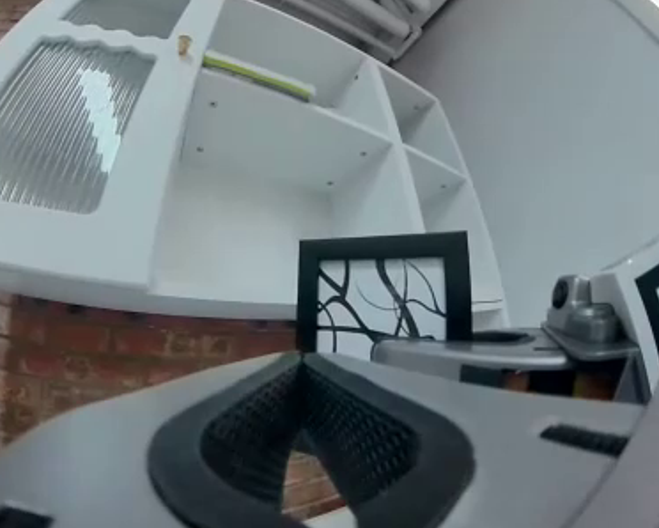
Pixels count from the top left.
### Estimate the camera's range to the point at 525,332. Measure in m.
0.158 meters.

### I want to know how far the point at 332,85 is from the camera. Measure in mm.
669 millimeters.

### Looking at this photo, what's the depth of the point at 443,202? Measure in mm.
730 millimeters.

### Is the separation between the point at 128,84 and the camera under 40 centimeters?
Yes.

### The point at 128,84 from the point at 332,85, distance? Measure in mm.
593 millimeters.

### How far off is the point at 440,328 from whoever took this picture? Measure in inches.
6.2 inches.

